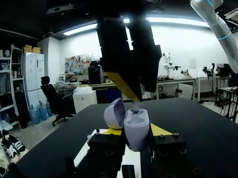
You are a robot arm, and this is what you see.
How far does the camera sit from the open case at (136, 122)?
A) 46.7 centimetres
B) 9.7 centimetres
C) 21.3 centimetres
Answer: B
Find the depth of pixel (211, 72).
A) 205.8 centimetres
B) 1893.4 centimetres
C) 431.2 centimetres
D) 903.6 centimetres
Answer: A
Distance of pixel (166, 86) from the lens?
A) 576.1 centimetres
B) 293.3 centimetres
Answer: B
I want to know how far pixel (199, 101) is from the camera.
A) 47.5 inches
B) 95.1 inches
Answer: B
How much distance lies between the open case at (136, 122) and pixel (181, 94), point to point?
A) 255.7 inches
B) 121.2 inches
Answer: B
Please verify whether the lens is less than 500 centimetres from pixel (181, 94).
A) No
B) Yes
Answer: B
